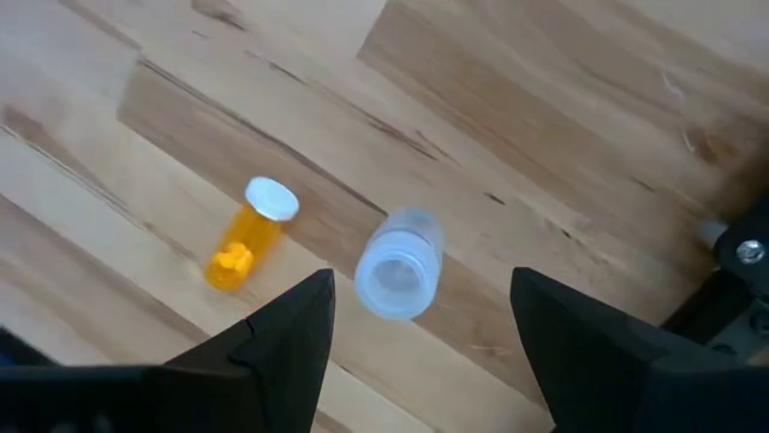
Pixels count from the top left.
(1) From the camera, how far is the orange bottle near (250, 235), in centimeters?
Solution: About 21 centimeters from the camera.
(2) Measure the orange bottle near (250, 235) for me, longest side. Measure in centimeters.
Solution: Estimated 7 centimeters.
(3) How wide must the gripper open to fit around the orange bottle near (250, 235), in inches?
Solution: My estimate is 1 inch.
